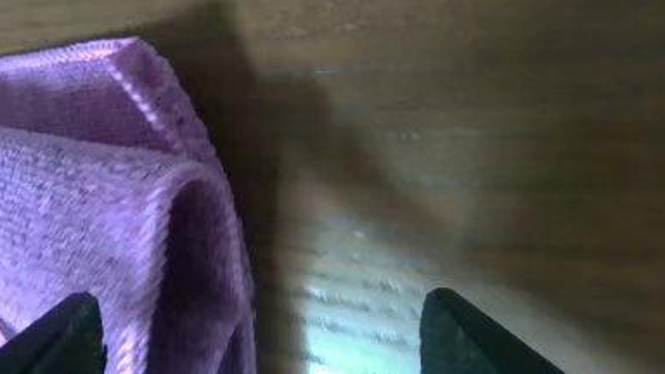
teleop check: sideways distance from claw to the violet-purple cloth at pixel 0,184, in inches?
Best guess: 2.5in to the left.
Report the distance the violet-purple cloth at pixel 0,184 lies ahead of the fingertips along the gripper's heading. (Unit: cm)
About 4.8cm.
